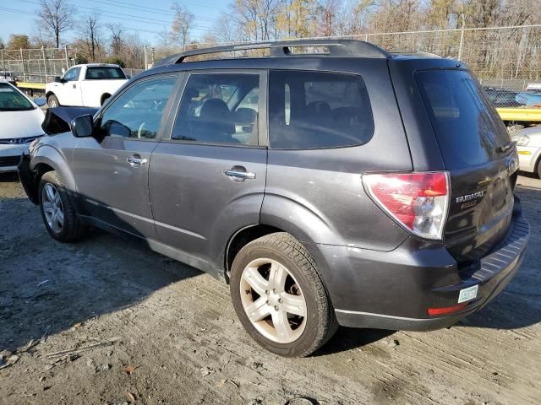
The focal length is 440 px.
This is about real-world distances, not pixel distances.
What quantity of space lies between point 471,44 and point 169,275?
10.3 meters

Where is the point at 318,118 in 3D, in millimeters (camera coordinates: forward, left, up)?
(2656, -286, 504)

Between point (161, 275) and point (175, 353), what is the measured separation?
124 cm

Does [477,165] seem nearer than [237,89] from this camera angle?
Yes

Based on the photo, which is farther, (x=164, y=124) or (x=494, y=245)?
(x=164, y=124)

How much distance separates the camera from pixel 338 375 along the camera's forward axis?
274 centimetres

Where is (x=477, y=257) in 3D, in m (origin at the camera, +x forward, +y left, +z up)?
(2.56, -1.19, -0.32)

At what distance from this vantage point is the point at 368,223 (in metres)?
2.34

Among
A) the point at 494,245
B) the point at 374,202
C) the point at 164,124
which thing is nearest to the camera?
the point at 374,202

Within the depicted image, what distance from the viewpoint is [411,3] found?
24.2m

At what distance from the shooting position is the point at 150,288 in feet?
12.6

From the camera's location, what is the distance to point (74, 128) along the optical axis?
399 cm

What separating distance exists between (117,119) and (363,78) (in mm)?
2459

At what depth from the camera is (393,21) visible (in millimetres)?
20641

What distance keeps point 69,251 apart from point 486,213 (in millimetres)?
3928

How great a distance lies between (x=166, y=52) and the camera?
2136cm

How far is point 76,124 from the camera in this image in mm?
3982

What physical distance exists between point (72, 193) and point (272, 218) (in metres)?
2.68

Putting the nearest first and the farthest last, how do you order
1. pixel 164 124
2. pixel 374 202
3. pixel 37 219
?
pixel 374 202 < pixel 164 124 < pixel 37 219

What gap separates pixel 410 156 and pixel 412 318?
87 centimetres

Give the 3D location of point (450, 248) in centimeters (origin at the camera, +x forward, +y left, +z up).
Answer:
(234, -95, -24)

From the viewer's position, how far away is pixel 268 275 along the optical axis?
298 centimetres

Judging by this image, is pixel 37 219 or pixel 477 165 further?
pixel 37 219
